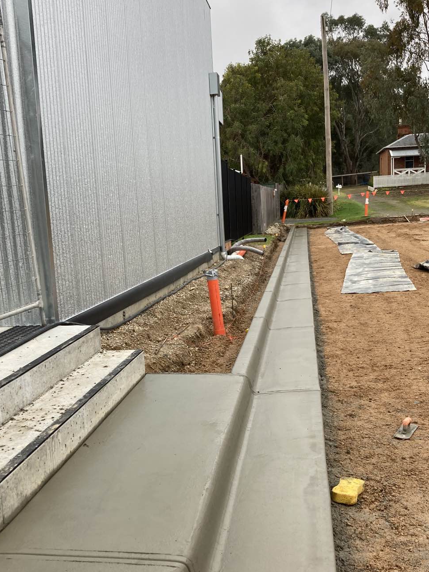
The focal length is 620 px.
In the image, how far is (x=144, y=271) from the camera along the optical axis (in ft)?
25.9

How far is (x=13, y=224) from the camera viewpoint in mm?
5082

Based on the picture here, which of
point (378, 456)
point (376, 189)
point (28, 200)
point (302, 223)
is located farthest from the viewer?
point (376, 189)

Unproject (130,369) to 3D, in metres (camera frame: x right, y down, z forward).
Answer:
(-0.62, 0.62, 4.53)

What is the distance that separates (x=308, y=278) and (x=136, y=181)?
5444 millimetres

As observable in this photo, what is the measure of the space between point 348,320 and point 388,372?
2.47 m

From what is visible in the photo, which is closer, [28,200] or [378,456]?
[378,456]

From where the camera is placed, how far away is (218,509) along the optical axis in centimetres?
301

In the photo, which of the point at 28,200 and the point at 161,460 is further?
the point at 28,200

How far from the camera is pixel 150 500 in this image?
113 inches

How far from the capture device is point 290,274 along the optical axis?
42.8 feet

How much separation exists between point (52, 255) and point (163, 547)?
3.11m

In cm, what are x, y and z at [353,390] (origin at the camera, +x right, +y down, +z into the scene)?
(119, 89, 527)

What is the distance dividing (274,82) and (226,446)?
151 feet

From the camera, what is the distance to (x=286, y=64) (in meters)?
46.3

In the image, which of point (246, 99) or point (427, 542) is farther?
point (246, 99)

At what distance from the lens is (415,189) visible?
162 feet

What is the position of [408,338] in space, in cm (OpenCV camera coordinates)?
(214, 58, 679)

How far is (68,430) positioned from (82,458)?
0.17m

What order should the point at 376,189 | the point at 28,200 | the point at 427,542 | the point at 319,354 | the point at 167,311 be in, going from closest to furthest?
the point at 427,542 → the point at 28,200 → the point at 319,354 → the point at 167,311 → the point at 376,189

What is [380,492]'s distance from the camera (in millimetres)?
3406

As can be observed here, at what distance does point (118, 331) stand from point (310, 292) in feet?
15.4

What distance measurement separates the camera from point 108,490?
9.72 ft
